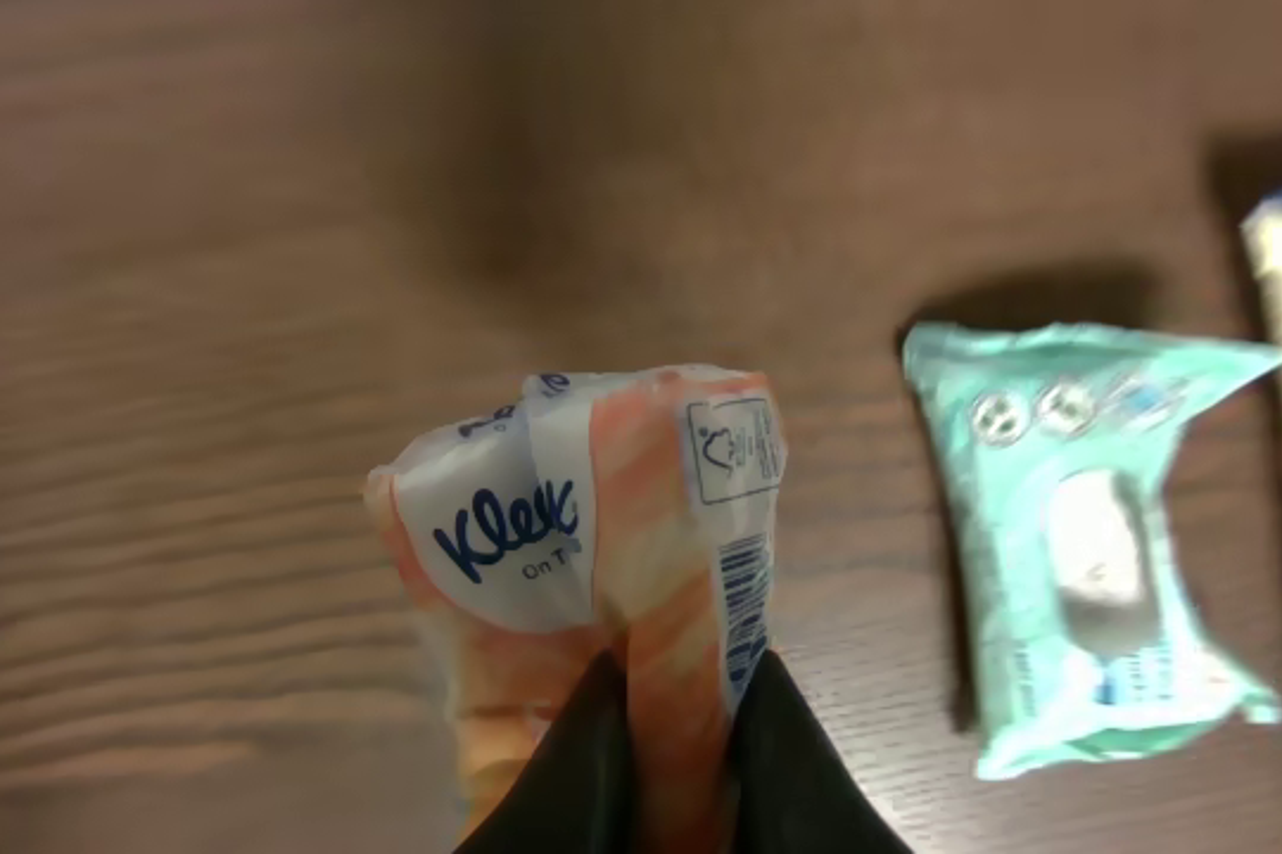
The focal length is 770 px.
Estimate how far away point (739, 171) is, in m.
0.217
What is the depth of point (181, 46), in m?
0.214
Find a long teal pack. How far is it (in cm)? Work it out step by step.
Location: (1062, 404)
Opposite edges: (1094, 326), (1094, 760)
Apparent size = 760 - 326 = 434 px
True size ≈ 11.3 cm
Depth = focal length * true size / apparent size = 770 * 11.3 / 434 = 20.0 cm
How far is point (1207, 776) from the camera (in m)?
0.230
